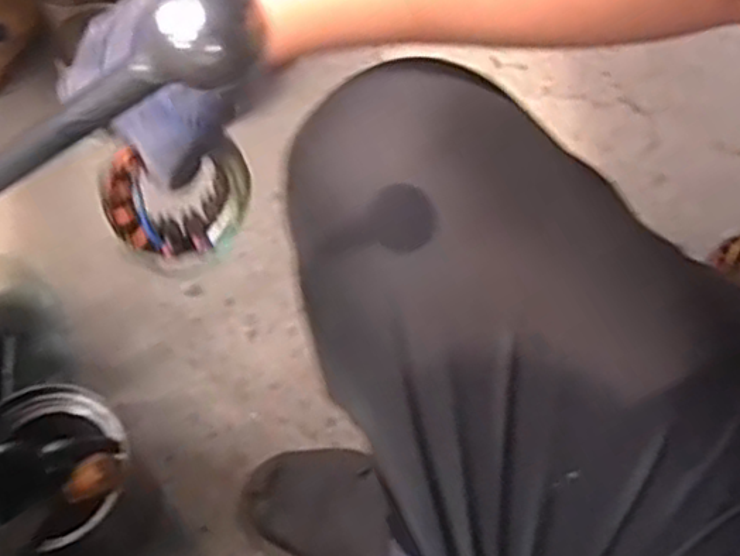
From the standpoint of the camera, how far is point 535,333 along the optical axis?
1.298 ft

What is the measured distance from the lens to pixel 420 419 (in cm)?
41.5

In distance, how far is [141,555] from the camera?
0.782 m

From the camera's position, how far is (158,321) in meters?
0.883

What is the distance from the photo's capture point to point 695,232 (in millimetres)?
949

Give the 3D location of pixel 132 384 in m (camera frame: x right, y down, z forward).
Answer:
(-0.227, 0.099, 0.846)

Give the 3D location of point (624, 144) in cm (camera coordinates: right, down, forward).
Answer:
(28.6, -15.2, 98.5)

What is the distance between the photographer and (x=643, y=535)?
0.414 metres

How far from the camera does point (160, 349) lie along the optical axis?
34.16 inches

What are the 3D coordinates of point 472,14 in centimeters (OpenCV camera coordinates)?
(4.0, -10.2, 33.3)

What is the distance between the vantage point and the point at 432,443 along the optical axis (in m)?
0.419

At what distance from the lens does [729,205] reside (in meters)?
0.954
